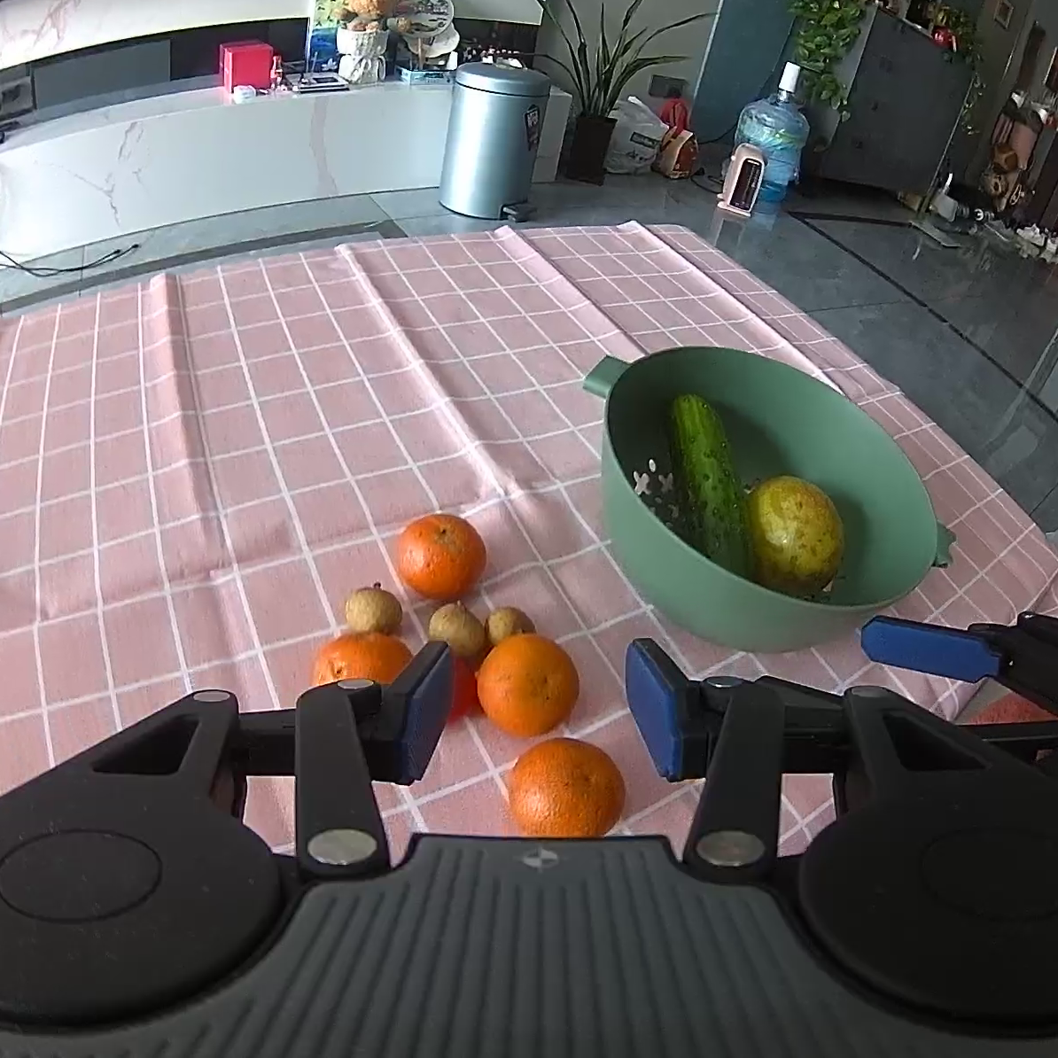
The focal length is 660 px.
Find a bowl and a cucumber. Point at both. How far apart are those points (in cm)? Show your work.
Bowl: pixel (789, 423), depth: about 41.4 cm
Cucumber: pixel (704, 476), depth: about 34.6 cm
Gap across the image: about 8.5 cm
Depth gap = 41.4 - 34.6 = 6.8 cm
Distance = sqrt(gap across the image^2 + depth gap^2) = sqrt(8.5^2 + 6.8^2) = 10.9 cm
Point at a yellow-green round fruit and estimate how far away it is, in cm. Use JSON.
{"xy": [793, 524], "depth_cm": 33.5}
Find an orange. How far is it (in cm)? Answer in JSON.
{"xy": [567, 788], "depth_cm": 23.5}
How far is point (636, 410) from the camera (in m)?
0.37
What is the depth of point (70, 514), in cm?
31.6
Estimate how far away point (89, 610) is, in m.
0.28
